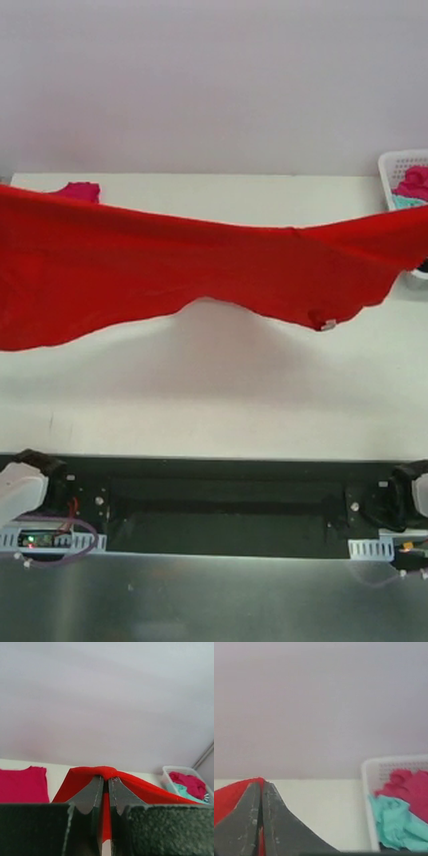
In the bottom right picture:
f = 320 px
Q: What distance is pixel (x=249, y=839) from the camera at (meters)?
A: 0.081 meters
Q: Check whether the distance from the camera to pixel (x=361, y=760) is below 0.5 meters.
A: no
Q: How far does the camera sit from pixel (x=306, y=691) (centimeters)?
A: 81.7 centimeters
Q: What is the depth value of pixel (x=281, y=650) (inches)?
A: 29.5 inches
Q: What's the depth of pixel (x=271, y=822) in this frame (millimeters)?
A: 94 millimeters
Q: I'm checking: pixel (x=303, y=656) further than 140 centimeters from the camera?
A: no
